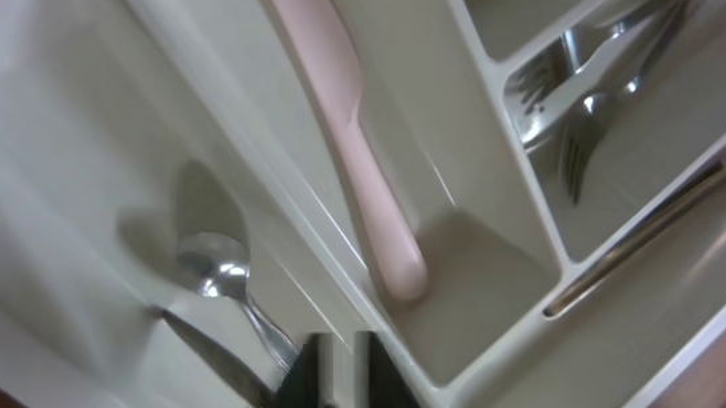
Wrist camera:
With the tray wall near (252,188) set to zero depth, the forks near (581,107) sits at 0.06 metres.
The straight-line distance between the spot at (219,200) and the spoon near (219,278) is 0.03 metres.
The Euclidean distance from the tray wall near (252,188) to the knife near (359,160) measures 0.05 metres.
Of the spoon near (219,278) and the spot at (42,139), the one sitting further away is the spoon near (219,278).
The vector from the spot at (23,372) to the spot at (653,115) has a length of 0.30 metres.
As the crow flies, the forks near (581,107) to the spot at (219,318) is 0.21 metres.
